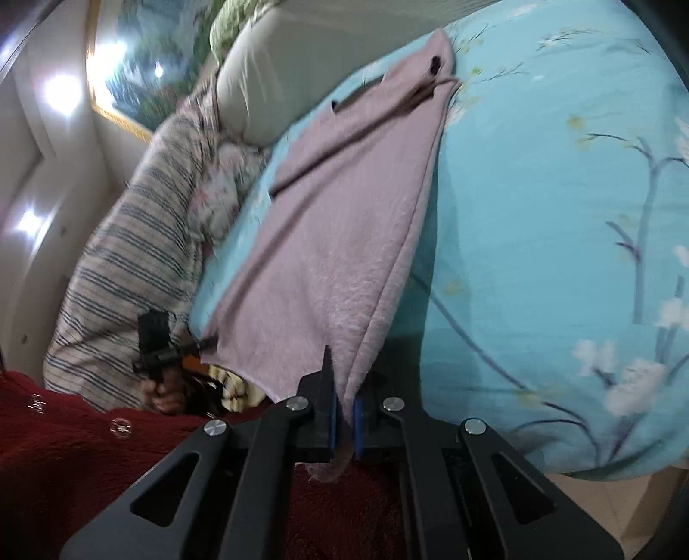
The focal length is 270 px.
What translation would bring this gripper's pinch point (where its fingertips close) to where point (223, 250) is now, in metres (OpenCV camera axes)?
(-0.381, -0.147, 0.665)

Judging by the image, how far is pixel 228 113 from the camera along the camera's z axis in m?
0.72

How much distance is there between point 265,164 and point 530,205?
90.8 cm

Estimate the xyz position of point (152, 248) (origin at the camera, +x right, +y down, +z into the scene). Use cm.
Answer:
(-57.2, -10.9, 65.0)

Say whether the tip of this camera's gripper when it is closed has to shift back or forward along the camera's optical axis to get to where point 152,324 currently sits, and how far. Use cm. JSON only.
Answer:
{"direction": "forward", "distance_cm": 25.8}

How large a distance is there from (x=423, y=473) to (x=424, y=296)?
119mm

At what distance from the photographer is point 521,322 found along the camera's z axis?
106mm

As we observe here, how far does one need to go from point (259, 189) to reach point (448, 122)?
0.70 metres

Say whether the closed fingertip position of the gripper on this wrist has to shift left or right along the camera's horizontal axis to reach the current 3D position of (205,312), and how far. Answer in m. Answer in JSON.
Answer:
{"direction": "left", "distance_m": 0.351}

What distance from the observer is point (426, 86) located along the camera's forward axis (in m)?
0.22

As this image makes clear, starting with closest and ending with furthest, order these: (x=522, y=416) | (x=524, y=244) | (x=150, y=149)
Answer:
(x=522, y=416)
(x=524, y=244)
(x=150, y=149)

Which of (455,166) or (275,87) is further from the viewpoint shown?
(275,87)

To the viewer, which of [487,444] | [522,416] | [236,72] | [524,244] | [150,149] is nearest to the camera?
[487,444]

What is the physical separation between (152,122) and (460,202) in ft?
5.77

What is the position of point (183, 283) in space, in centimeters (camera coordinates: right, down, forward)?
(-52.2, -0.3, 76.7)

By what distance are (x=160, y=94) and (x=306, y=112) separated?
98.7cm

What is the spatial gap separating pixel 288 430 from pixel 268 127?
3.031 feet

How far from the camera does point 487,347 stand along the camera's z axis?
0.377 feet

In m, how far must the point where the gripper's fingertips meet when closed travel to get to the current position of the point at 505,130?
0.19

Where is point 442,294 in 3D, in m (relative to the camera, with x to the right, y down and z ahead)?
(0.059, 0.006, 0.148)

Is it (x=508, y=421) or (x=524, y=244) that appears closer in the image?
(x=508, y=421)

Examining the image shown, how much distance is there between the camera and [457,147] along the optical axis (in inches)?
6.91

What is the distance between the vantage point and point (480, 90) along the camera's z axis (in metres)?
0.18

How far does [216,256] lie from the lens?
2.781ft

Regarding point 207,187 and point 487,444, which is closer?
point 487,444

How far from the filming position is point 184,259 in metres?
0.78

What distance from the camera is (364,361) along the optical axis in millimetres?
94
